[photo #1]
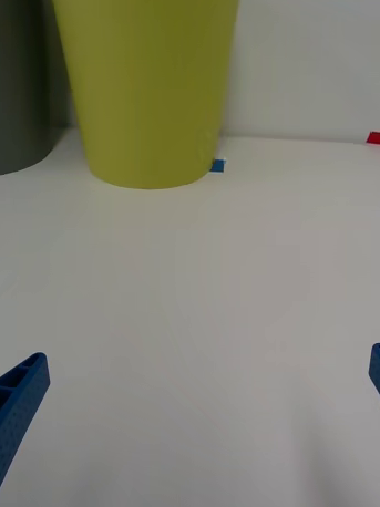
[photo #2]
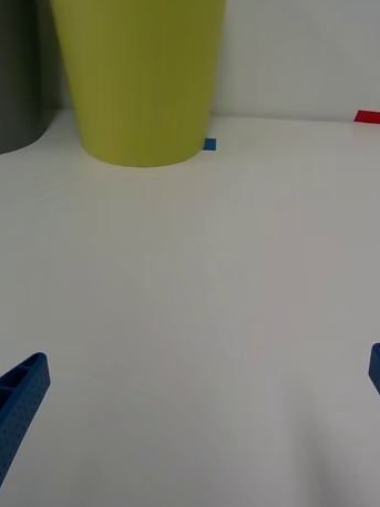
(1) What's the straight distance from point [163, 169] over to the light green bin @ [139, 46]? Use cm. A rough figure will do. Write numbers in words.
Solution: Fourteen centimetres.
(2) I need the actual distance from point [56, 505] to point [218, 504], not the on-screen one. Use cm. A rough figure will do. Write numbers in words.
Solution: Eight centimetres.
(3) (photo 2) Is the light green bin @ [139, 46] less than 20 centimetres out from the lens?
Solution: No.
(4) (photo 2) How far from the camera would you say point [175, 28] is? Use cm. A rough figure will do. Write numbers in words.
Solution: Forty centimetres.
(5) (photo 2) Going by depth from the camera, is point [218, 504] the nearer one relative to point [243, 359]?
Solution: Yes.
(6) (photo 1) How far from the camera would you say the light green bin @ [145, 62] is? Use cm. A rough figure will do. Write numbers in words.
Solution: Forty centimetres.
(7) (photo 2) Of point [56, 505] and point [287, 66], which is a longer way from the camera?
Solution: Point [287, 66].
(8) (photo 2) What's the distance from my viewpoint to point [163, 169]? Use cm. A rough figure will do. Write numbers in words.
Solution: Fifty centimetres.
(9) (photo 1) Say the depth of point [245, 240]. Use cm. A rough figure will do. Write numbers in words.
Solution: Forty-one centimetres.
